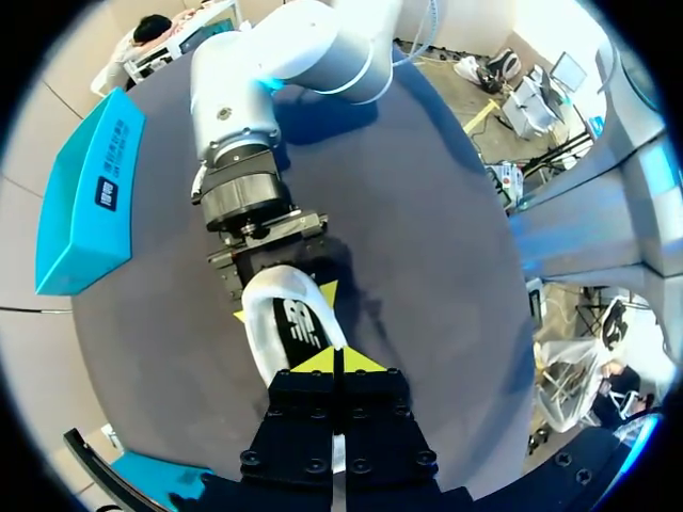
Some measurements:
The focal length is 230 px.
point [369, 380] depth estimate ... 83 millimeters
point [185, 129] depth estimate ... 301 millimeters
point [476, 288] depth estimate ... 290 millimeters
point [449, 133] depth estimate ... 324 millimeters
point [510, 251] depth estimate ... 302 millimeters
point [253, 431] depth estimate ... 246 millimeters
